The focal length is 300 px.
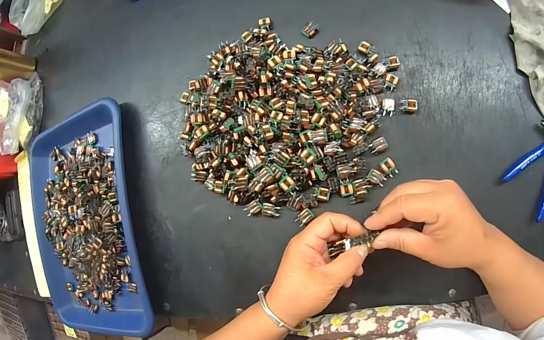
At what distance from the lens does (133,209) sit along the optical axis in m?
0.39

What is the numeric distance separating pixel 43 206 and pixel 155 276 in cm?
26.8

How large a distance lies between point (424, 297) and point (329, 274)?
14.3 cm

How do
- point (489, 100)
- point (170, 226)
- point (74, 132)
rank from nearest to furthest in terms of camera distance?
point (489, 100)
point (170, 226)
point (74, 132)

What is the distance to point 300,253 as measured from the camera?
0.26m

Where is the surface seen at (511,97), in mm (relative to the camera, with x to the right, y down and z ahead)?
(288, -101, 273)

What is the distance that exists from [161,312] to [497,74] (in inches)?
21.61

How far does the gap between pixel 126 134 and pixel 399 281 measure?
40.9 cm

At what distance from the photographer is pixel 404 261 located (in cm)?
29.9

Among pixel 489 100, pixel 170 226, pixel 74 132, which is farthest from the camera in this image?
pixel 74 132

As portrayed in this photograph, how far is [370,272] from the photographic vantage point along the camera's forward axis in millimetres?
307

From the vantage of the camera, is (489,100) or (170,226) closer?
(489,100)

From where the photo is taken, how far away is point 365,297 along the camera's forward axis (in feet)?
1.01

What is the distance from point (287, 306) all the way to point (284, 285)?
0.066 ft

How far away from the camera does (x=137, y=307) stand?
35.4 centimetres

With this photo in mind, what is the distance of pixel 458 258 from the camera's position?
213 millimetres

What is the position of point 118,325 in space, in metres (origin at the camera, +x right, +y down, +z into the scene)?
(-0.240, 0.223, 0.366)

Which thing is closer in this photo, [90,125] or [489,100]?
[489,100]

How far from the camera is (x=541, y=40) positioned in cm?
23.1

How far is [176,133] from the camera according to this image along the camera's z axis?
375 mm

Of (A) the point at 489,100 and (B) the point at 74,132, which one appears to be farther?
(B) the point at 74,132

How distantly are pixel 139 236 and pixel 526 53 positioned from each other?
0.57m

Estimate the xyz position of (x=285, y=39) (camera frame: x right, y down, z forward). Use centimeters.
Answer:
(1.3, -16.0, 34.2)
